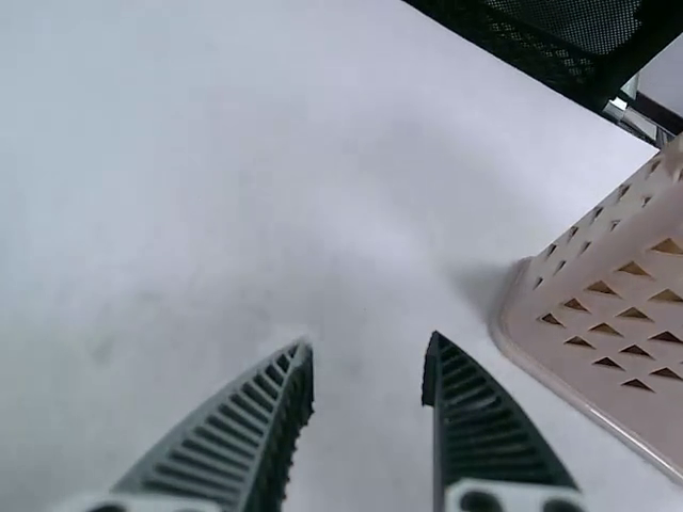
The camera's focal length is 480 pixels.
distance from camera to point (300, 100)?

Approximately 28.7 cm

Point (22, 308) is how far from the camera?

Approximately 18.2 cm

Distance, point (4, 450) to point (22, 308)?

Approximately 5.1 cm

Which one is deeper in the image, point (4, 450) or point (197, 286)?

Point (197, 286)

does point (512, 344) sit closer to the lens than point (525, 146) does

Yes

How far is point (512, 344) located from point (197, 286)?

Approximately 15.3 cm

